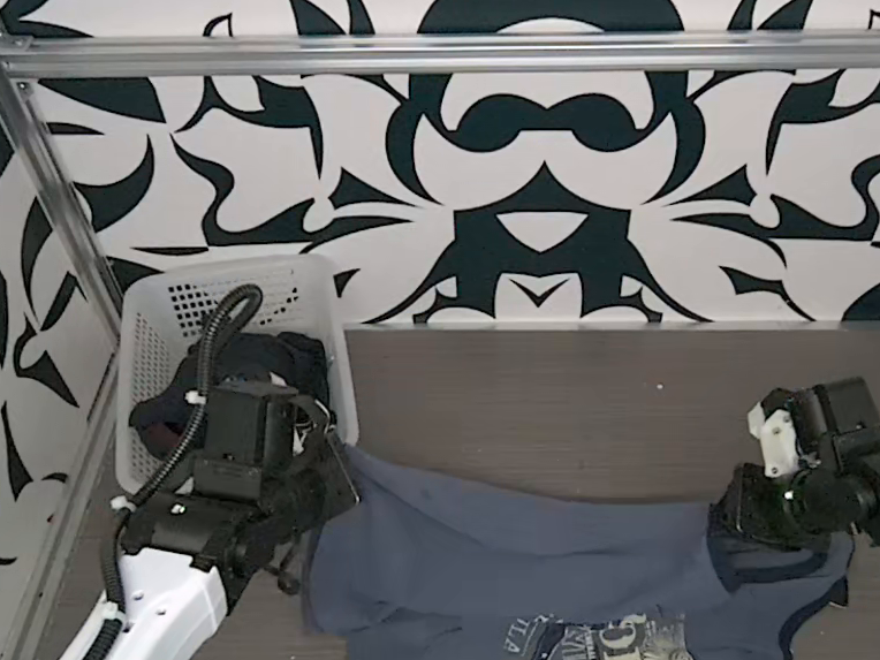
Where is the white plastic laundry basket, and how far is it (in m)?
(162, 316), 1.170 m
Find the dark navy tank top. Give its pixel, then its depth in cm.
(296, 363), 106.5 cm
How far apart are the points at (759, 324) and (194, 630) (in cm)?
96.7
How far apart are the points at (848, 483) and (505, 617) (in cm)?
41.8
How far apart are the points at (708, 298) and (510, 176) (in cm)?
34.8
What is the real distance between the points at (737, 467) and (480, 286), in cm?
55.7
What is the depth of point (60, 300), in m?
1.121
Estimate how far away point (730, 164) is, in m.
1.095
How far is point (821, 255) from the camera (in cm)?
118.9
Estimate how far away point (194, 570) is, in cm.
54.0
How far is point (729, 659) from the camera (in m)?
0.902
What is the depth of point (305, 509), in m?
0.703
